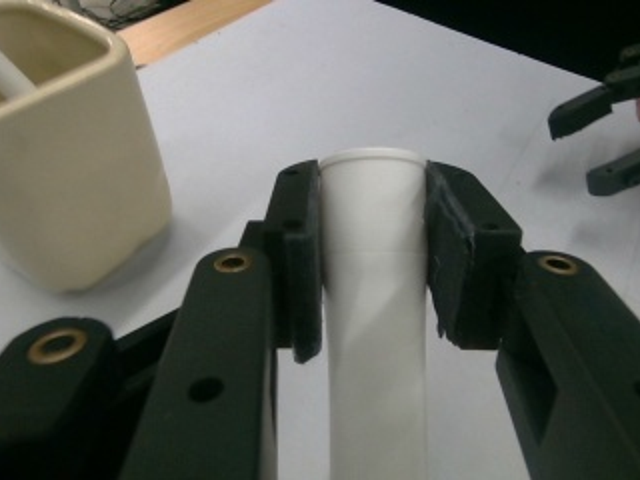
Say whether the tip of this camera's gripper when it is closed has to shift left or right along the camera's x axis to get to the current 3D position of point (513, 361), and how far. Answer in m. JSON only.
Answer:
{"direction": "right", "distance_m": 0.026}

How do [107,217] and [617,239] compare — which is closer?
[107,217]

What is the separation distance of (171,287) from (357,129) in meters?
0.181

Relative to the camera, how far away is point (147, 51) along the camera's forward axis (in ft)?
1.393

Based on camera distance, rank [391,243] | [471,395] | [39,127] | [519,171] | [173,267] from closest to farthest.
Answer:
[391,243]
[39,127]
[471,395]
[173,267]
[519,171]

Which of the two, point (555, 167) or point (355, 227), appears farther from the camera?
point (555, 167)

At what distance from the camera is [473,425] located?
0.641ft

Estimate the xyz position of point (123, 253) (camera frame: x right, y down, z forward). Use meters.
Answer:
(-0.102, 0.007, 0.231)

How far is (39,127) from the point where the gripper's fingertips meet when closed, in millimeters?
128

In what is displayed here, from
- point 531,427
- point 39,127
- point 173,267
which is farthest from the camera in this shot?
point 173,267

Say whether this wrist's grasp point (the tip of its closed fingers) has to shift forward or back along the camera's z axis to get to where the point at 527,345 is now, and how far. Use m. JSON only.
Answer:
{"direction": "back", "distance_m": 0.032}

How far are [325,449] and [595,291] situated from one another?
5.94 inches

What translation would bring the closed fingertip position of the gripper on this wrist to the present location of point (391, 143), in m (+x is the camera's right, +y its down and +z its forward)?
(0.043, -0.068, 0.214)

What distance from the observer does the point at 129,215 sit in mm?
220

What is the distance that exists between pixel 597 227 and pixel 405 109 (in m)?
0.168

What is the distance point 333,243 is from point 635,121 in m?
0.389

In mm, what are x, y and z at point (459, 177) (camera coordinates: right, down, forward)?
(33, -15, 102)

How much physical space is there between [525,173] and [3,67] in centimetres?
31.0

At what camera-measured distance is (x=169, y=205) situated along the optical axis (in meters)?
0.249

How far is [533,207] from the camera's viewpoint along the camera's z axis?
287 mm

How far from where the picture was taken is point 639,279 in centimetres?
25.3

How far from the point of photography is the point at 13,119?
15.2 cm

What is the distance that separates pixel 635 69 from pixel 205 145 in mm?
290

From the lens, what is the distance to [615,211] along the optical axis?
29.0cm

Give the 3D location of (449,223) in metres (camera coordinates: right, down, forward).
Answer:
(0.027, -0.004, 0.089)

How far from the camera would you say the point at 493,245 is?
0.257 feet

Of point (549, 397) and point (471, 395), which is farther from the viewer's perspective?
point (471, 395)
